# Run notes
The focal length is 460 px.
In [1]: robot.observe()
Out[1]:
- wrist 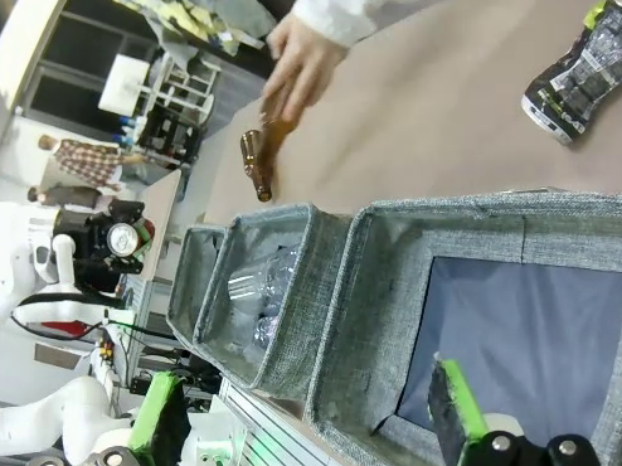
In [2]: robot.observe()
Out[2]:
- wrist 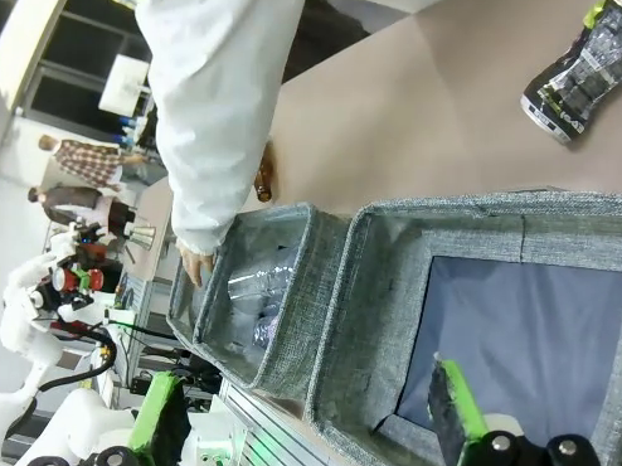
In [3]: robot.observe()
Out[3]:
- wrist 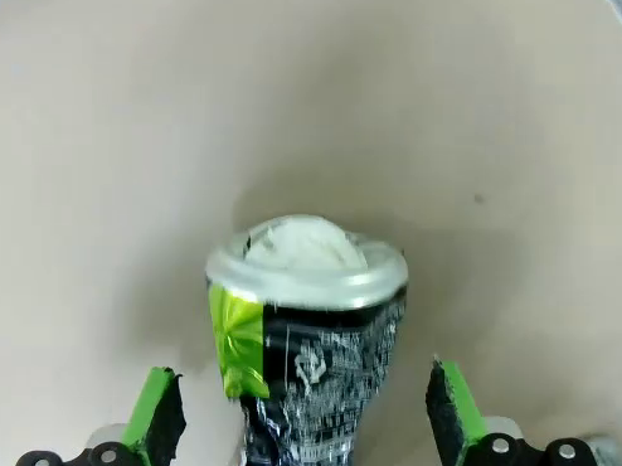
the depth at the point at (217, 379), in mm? around 170 millimetres
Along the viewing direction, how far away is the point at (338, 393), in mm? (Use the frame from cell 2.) around 433 millimetres
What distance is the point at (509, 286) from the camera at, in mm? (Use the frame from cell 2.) around 354 millimetres
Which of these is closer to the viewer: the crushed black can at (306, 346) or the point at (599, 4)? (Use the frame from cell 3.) the crushed black can at (306, 346)
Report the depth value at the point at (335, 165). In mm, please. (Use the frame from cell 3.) around 151 millimetres
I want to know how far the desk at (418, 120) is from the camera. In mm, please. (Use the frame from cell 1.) around 535 millimetres
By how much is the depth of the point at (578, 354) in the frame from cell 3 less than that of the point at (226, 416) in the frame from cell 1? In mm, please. 841 millimetres
